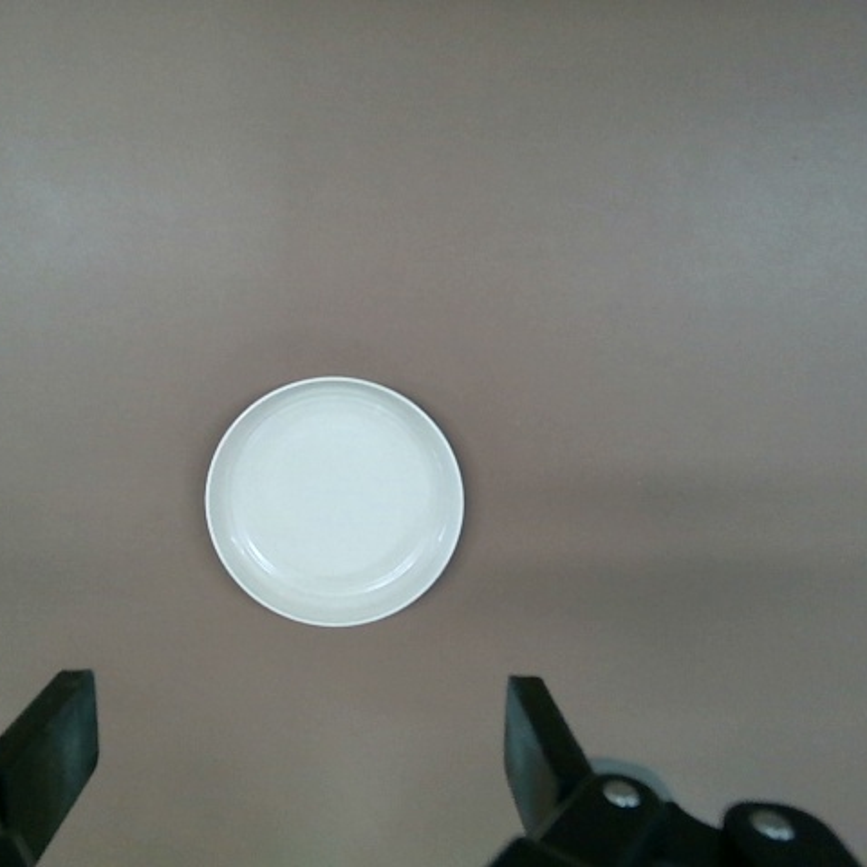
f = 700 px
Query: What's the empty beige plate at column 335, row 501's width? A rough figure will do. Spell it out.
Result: eight inches
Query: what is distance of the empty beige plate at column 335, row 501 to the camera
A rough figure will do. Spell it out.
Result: twenty-two inches
